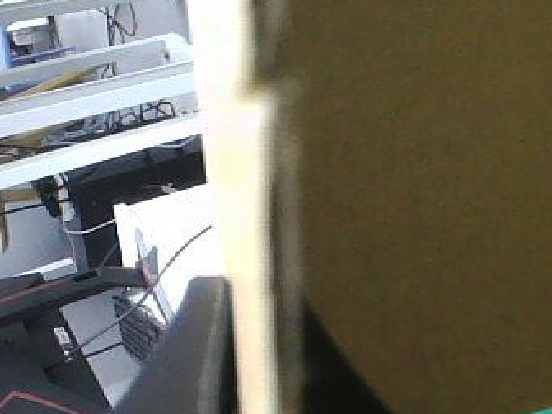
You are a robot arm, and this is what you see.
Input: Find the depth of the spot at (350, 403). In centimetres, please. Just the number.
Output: 8.5
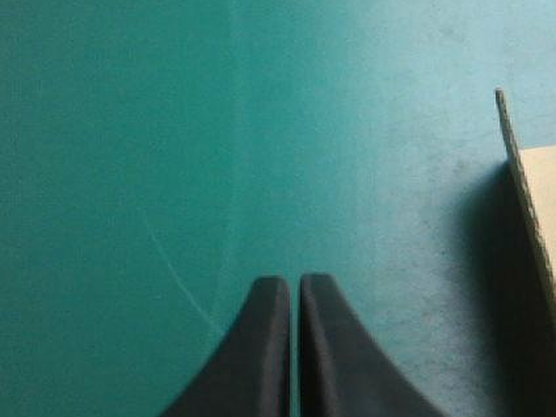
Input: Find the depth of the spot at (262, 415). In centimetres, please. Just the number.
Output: 7.7
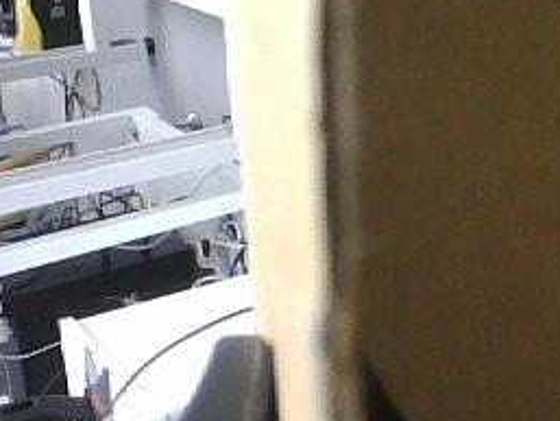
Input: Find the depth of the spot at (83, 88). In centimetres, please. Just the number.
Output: 334.6
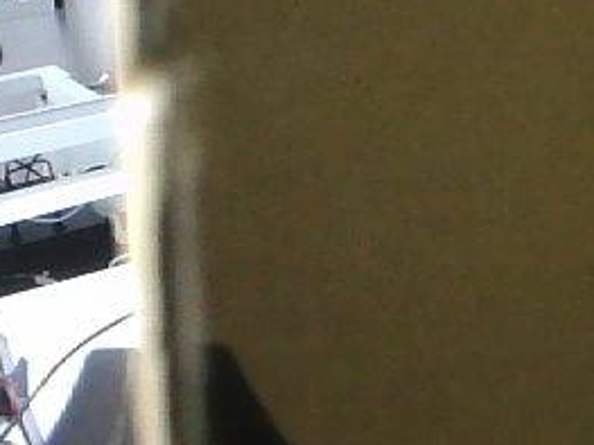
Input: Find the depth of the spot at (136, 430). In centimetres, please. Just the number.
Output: 9.8
